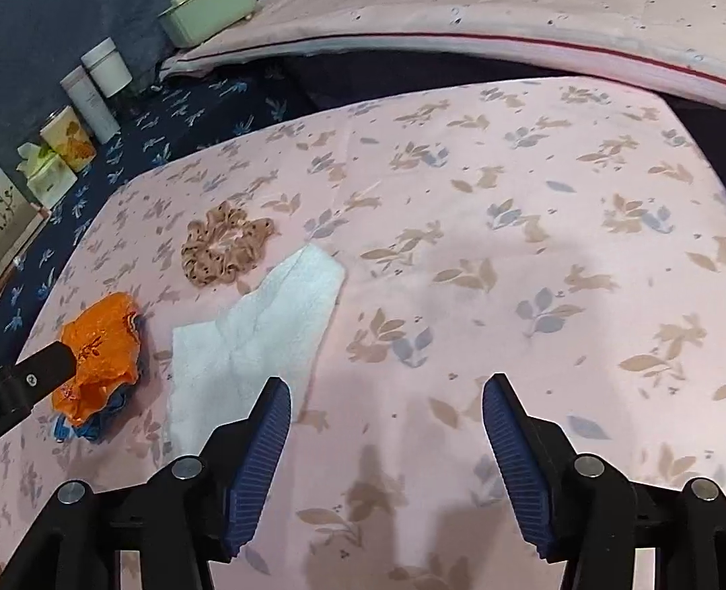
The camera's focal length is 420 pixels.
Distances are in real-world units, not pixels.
distance from the spot at column 325, row 514 to the spot at column 278, row 92: 72.6cm
the spot at column 94, row 356 z distance from camera: 22.8cm
closer one (the spot at column 278, row 92, the spot at column 306, row 309): the spot at column 306, row 309
dist the spot at column 94, row 356 to the spot at column 163, row 340: 5.8cm
closest between the spot at column 325, row 514 and the spot at column 317, row 27: the spot at column 325, row 514
the spot at column 163, row 340 depth: 27.7cm
